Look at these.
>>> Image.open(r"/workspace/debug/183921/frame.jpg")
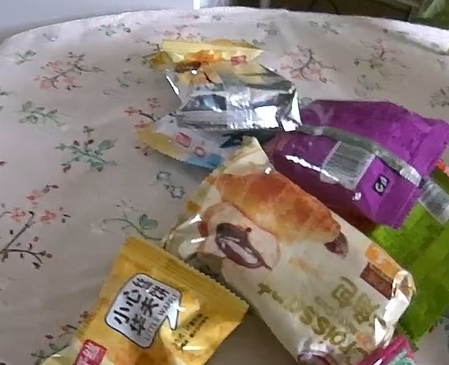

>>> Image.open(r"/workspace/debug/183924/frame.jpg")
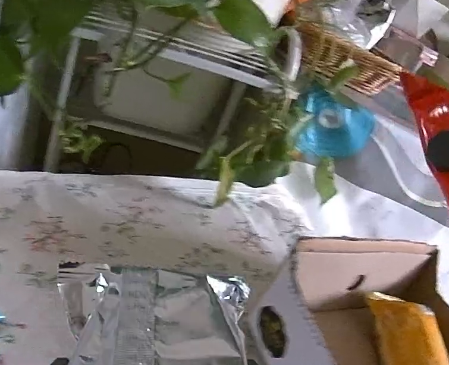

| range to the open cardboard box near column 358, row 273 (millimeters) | 364 |
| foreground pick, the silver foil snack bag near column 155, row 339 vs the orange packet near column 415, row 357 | silver foil snack bag |
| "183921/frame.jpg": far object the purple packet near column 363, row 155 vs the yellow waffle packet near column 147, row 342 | purple packet |
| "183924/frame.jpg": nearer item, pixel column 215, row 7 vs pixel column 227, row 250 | pixel column 215, row 7 |
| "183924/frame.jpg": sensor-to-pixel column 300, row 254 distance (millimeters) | 309 |
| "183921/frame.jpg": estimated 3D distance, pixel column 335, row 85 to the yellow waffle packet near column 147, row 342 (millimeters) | 261 |
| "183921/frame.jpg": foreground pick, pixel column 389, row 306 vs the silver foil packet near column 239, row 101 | pixel column 389, row 306 |
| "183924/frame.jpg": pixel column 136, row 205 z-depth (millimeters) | 441 |
